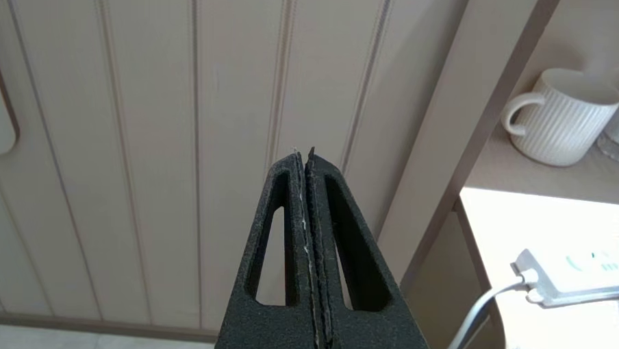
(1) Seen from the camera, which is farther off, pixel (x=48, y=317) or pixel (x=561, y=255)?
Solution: The farther one is pixel (x=48, y=317).
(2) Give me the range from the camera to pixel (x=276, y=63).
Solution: Estimated at 23.8 in.
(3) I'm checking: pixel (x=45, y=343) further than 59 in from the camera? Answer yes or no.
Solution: no
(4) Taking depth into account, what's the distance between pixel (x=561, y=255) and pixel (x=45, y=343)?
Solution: About 48.0 in apart.
